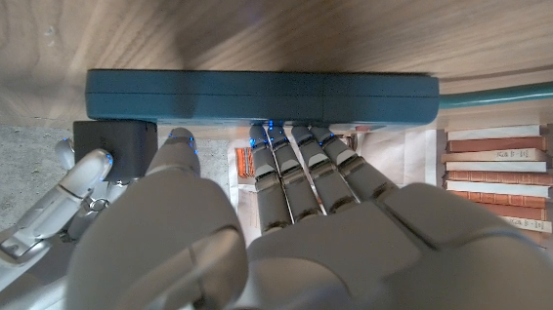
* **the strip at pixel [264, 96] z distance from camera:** 14.4 cm
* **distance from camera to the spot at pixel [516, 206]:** 35.9 cm
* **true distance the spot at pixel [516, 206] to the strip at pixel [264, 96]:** 47.9 cm
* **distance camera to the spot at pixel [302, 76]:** 14.2 cm
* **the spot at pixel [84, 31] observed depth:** 11.8 cm
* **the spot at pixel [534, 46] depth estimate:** 11.6 cm
